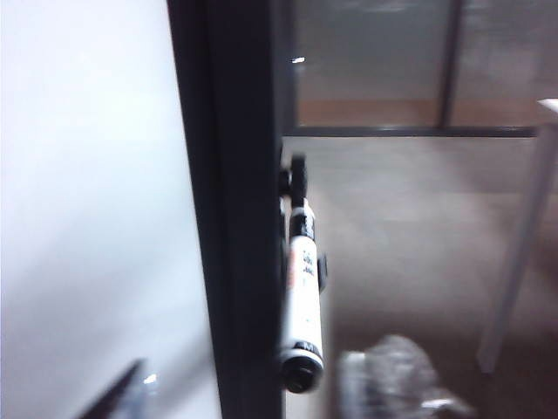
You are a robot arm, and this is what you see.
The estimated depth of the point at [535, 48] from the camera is 255.6 cm.
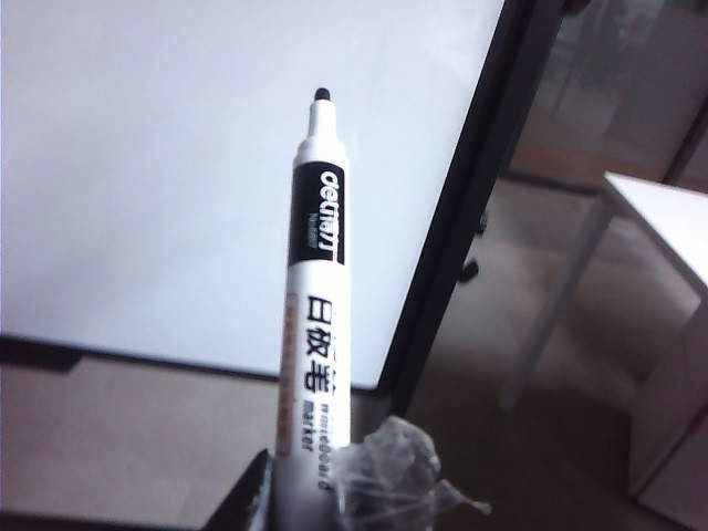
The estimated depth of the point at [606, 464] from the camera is 148.7 cm.
